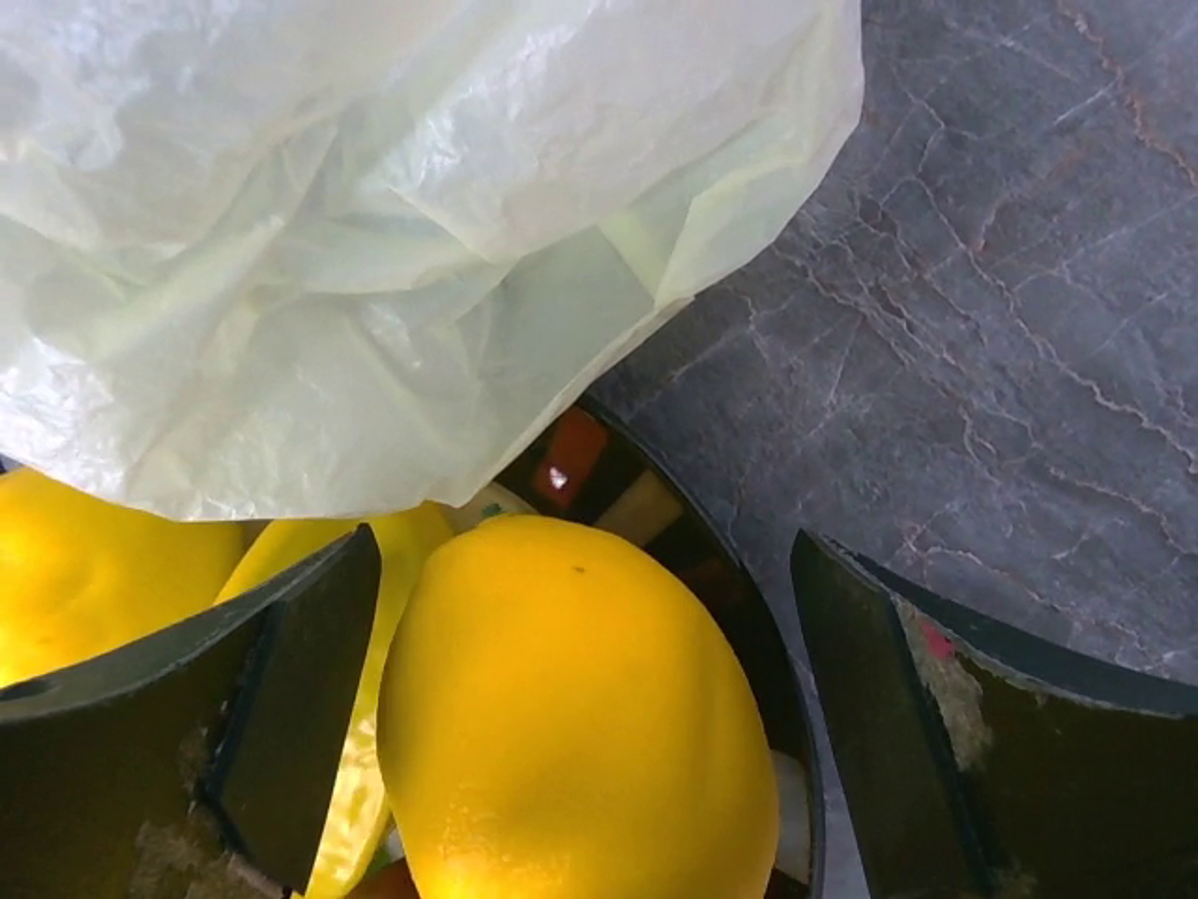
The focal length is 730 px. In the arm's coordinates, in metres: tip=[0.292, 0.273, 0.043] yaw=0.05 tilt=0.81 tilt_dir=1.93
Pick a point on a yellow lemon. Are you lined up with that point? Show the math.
Yellow lemon: at (581, 722)
Where the gripper would land if it went straight down: (586, 553)
Error right in the picture: about 0.012 m
Error up in the picture: about -0.016 m
Picture right, in the arm's axes = (cos(yaw), sin(yaw)) = (cos(0.05), sin(0.05)) = (0.999, 0.050)
Picture up, in the arm's axes = (-sin(yaw), cos(yaw)) = (-0.050, 0.999)
Move = error right * picture right + error up * picture up = 0.012 * (0.999, 0.050) + (-0.016) * (-0.050, 0.999) = (0.013, -0.015) m
New position = tip + move = (0.292, 0.273) + (0.013, -0.015) = (0.305, 0.258) m
Distance to move = sqrt(0.013^2 + (-0.015)^2) = 0.01985 m
Lined up (within 0.02 m)? 0.01985 < 0.02, so yes
